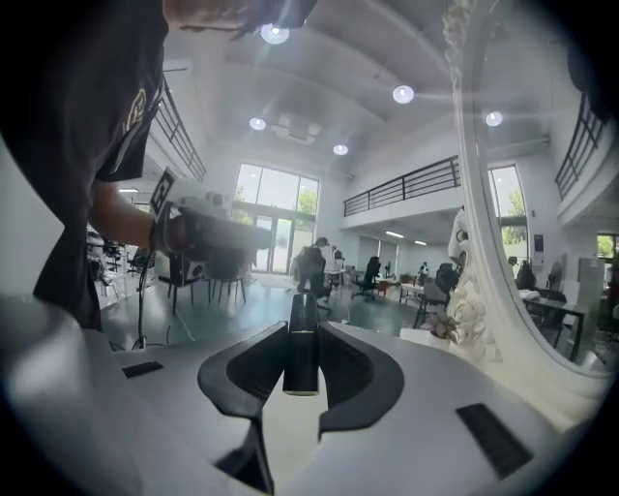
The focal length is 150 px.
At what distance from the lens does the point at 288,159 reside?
8.581 m

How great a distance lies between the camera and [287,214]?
917.7 centimetres

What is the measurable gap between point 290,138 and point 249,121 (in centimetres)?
241.0

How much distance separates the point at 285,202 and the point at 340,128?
533.3cm

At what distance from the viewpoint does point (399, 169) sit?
5.899 meters

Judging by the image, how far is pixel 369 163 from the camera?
7.723 metres

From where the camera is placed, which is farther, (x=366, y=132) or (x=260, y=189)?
(x=260, y=189)

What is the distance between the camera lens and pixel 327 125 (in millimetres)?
6143

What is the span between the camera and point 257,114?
18.382 feet

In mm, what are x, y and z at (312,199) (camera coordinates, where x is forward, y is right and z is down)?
(9546, 293, -3249)

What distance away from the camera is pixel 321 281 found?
3691mm

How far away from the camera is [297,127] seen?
637.4cm

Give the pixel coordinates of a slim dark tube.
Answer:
[301,369]

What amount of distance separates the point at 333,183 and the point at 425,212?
20.695 ft

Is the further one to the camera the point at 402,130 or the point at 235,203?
the point at 235,203

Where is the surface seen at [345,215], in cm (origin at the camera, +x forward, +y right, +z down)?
(974.0, 254.6, -219.2)

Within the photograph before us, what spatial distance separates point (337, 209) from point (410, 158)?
17.653ft
